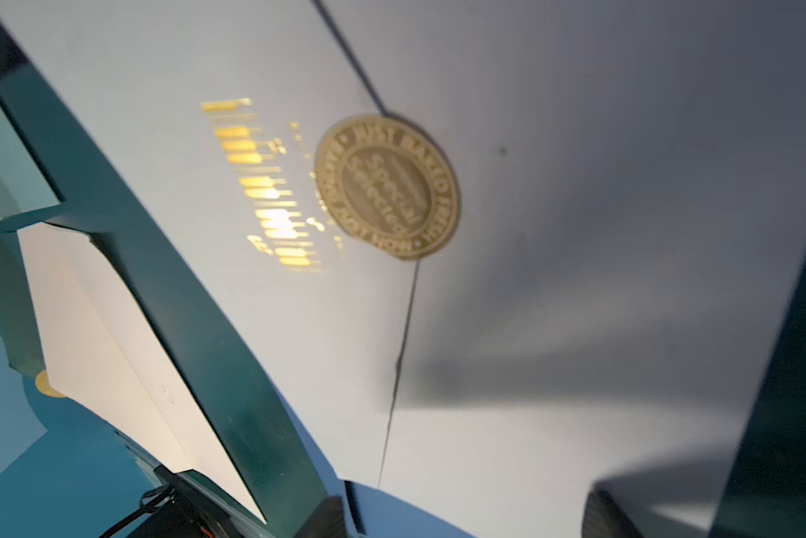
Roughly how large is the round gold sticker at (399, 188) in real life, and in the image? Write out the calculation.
Physical size ≈ 3.2 cm
Edge pixels: (316, 148), (459, 217)
Apparent size = √((459 − 316)² + (217 − 148)²) = 159 px
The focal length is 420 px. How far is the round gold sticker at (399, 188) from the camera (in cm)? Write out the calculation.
Distance = focal length × physical size ÷ apparent size = 420 × 3.2 ÷ 159 = 8.5 cm
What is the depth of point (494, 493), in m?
0.117
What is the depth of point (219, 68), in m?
0.083
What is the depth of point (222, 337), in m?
0.181
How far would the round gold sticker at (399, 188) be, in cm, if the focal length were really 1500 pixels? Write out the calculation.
Distance = focal length × physical size ÷ apparent size = 1500 × 3.2 ÷ 159 = 30.2 cm
